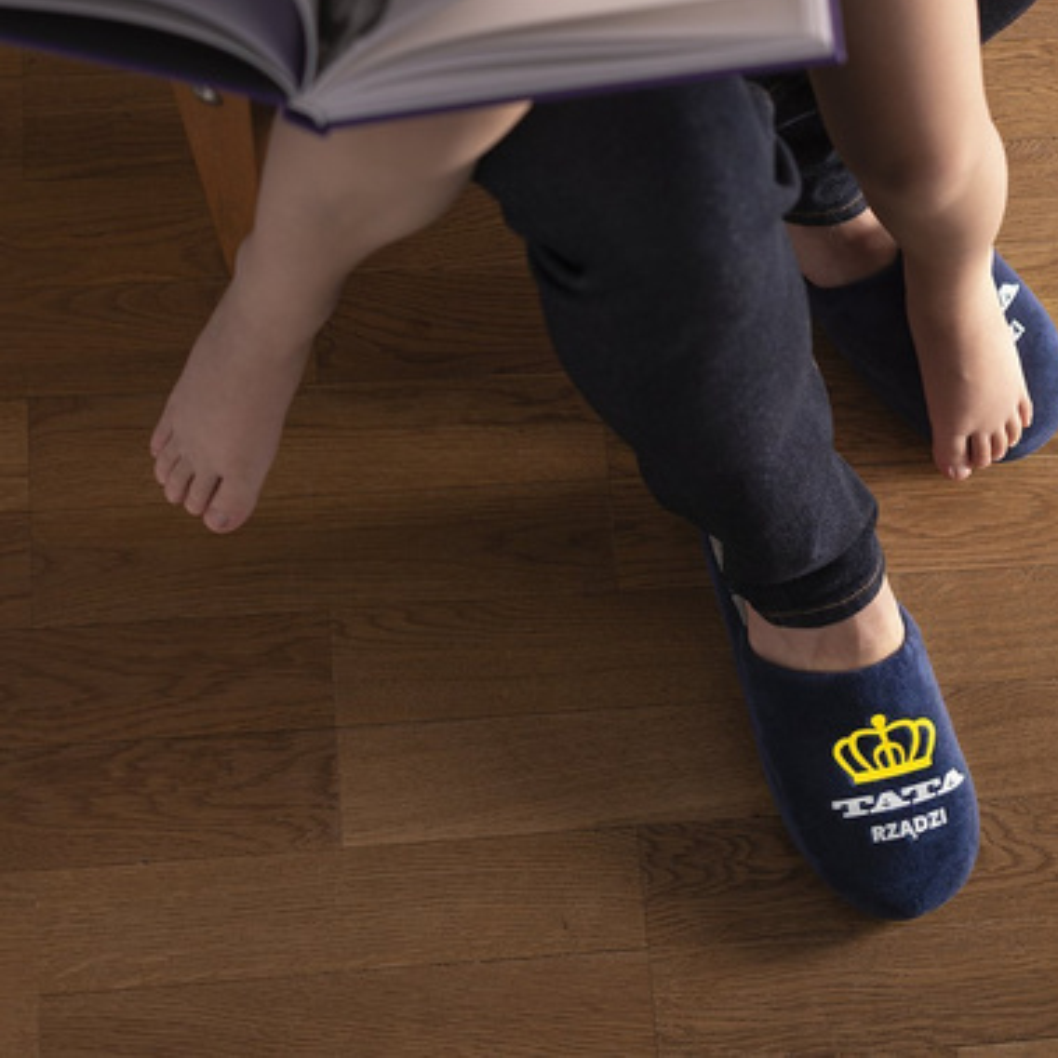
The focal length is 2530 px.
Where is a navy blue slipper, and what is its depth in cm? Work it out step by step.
Pixel: (863, 771)
Edges: (710, 545), (947, 900)
Span in the image = √((947 − 710)² + (900 − 545)²) = 427 px
Physical span ≈ 24.6 cm
Distance from the camera = focal length × physical span ÷ span in the image = 2530 × 24.6 ÷ 427 = 145.8 cm
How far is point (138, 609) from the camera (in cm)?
148.6
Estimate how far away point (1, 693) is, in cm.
146.0
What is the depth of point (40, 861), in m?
1.432
